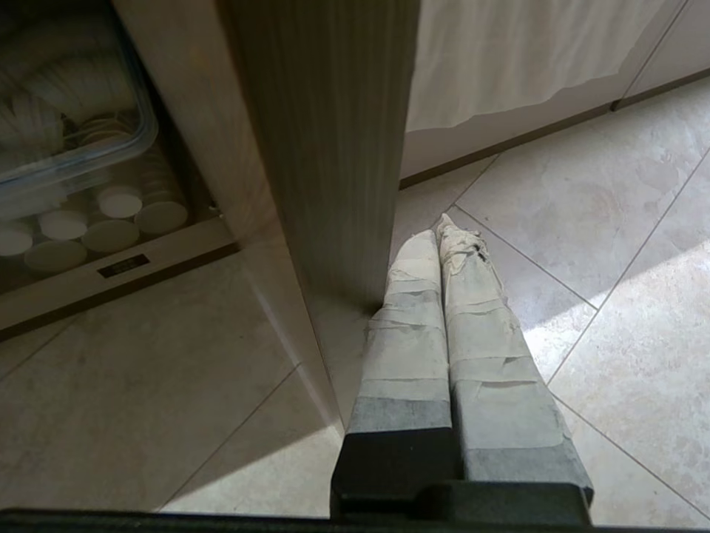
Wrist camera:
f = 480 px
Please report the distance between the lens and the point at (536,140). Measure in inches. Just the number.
40.1

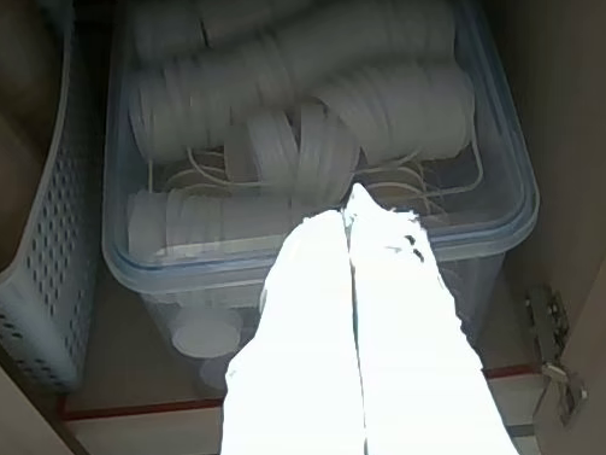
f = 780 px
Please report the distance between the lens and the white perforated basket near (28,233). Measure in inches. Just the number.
23.2

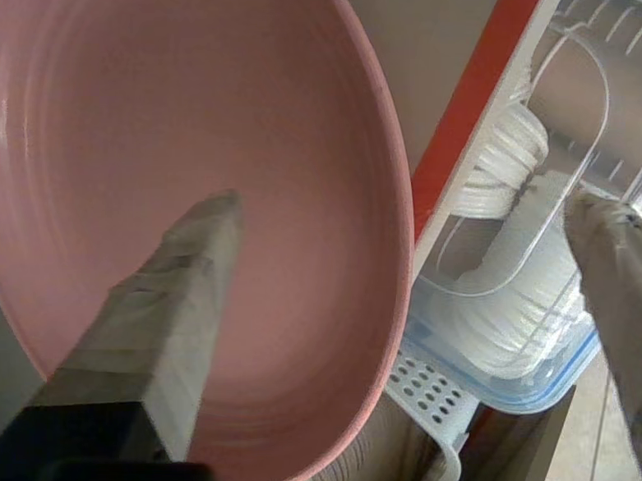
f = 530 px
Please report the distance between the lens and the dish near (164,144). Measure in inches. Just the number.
7.8

